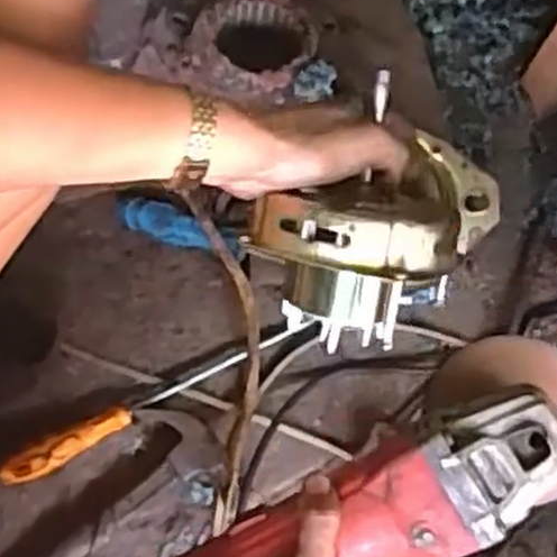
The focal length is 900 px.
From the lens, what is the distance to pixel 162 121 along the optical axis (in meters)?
0.418

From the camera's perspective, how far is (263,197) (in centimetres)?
47.7

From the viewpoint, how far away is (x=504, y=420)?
470 mm

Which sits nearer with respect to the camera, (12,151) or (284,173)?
(12,151)

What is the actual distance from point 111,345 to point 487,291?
0.317m

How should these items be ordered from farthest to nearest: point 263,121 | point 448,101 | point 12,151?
point 448,101 > point 263,121 > point 12,151

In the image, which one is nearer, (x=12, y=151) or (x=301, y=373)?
(x=12, y=151)

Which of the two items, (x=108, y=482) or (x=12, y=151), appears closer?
(x=12, y=151)

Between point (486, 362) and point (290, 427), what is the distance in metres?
0.247

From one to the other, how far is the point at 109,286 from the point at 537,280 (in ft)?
1.180

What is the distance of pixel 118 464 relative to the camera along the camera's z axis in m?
0.726

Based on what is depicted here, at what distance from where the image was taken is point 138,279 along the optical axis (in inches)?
29.77

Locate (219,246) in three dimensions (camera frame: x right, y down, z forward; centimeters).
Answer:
(-4.9, -2.6, 73.6)

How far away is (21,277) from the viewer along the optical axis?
29.18 inches

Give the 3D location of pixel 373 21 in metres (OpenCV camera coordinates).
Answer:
(0.082, -0.223, 0.780)

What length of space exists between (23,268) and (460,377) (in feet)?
1.292

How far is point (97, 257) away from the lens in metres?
0.761

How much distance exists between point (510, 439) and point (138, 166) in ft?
0.773

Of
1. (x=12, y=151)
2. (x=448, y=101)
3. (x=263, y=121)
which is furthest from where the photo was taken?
(x=448, y=101)

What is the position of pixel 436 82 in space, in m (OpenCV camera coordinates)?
(0.138, -0.172, 0.795)

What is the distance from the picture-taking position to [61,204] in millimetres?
776

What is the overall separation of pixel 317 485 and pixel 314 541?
3.2cm

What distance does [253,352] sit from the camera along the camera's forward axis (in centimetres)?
73.3
